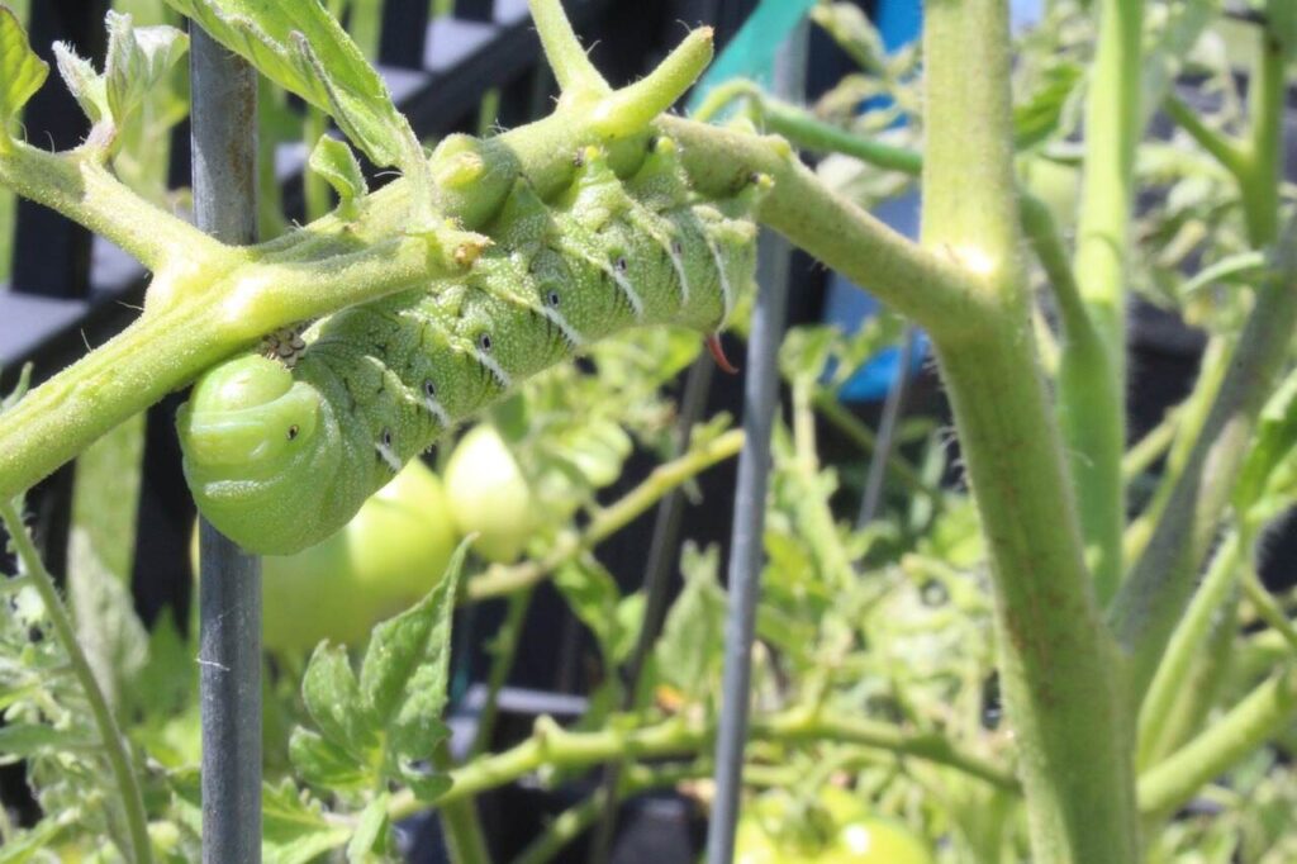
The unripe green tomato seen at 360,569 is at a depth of 13.3 in.
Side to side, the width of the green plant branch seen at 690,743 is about 0.2 in.
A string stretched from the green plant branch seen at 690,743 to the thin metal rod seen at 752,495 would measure 2.6 in.
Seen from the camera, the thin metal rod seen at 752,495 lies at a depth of 13.3 in.
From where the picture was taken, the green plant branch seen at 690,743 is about 15.1 in away.
